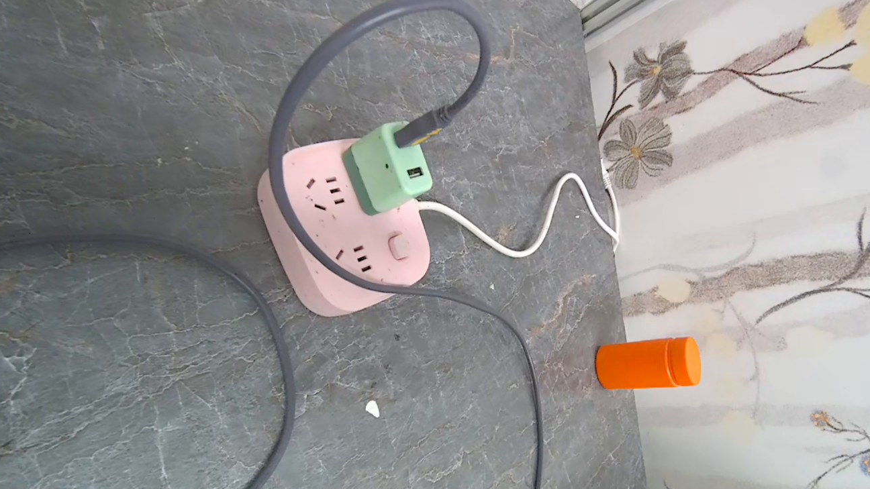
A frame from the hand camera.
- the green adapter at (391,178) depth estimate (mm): 263
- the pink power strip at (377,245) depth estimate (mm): 296
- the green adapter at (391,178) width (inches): 1.9
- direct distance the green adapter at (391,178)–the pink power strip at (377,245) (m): 0.049
